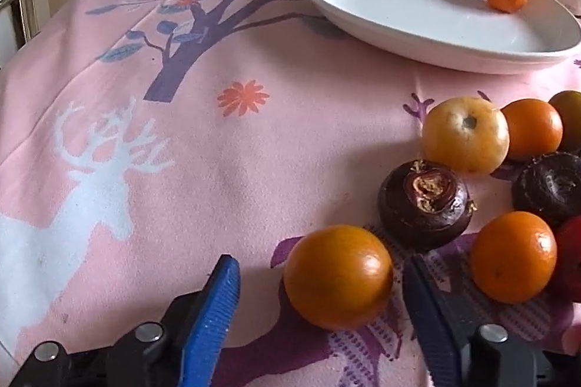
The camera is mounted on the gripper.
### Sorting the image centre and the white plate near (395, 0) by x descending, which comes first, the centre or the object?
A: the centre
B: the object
B

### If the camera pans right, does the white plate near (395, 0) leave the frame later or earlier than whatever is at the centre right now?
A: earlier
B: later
B

